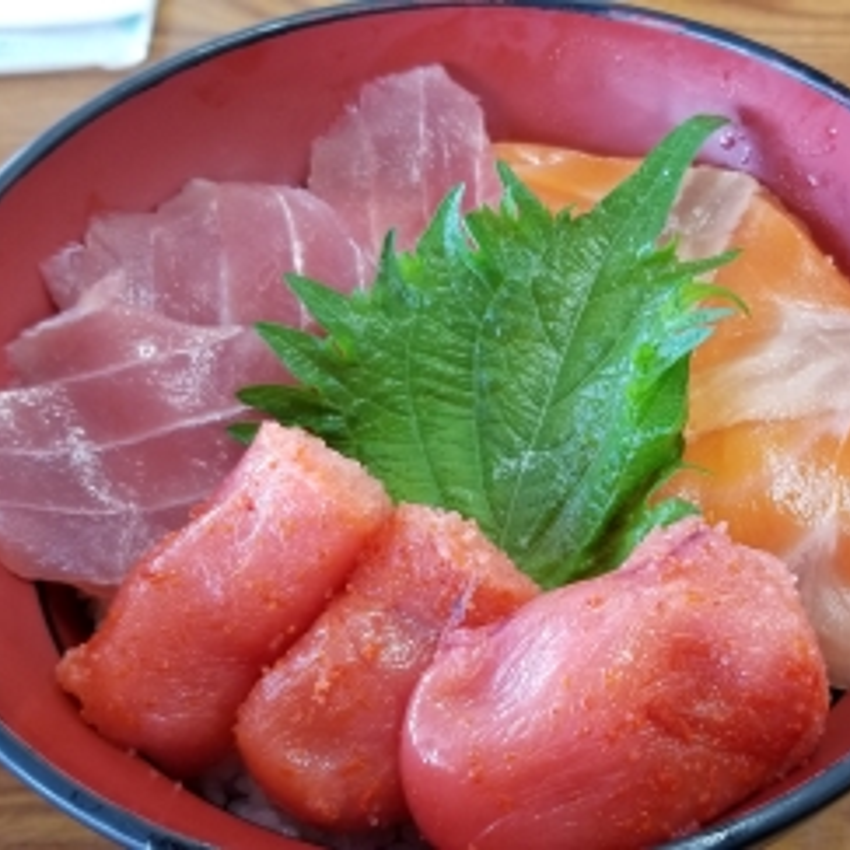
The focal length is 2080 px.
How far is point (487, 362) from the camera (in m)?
0.312
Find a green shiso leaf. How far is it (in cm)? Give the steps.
Location: (519, 365)
Opposite edges: (281, 421), (729, 257)
Span in the image = sqrt((729 - 281)**2 + (421 - 257)**2) = 477 px
Real span ~ 7.1 cm
Depth = focal length * real span / span in the image = 2080 * 7.1 / 477 = 31.0 cm
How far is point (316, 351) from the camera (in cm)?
31.0
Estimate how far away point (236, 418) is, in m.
0.316
